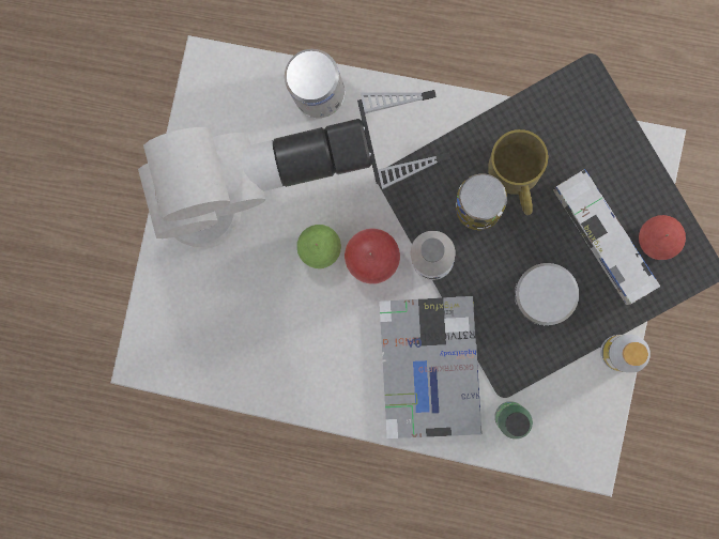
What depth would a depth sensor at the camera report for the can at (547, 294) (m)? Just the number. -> 1.53
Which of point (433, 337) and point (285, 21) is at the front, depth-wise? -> point (433, 337)
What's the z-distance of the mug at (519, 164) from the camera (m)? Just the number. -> 1.58
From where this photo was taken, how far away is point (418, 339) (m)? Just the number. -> 1.57
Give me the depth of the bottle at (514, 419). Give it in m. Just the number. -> 1.42
